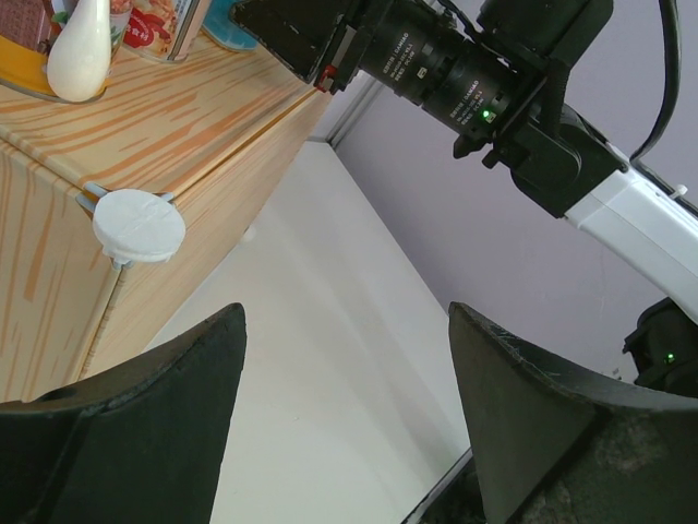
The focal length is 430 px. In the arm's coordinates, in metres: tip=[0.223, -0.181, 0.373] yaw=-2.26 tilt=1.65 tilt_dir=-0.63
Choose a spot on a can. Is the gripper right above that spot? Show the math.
Can: pixel (164, 26)
Where the gripper would land: below the image
Offset right in the image ≈ -0.117 m
Offset up in the image ≈ 0.204 m
Image right, in the arm's axes = (cos(yaw), sin(yaw)) = (cos(-2.26), sin(-2.26)) = (-0.636, -0.772)
Image up, in the arm's axes = (-sin(yaw), cos(yaw)) = (0.772, -0.636)
Move = offset right × image right + offset up × image up = -0.117 × (-0.636, -0.772) + 0.204 × (0.772, -0.636) = (0.232, -0.039) m
Target = tip + move = (0.223, -0.181) + (0.232, -0.039) = (0.455, -0.220) m
Length of the move = √(0.232² + (-0.039)²) = 0.235 m
Lined up (within 0.02 m)? 0.235 ≥ 0.02, so no
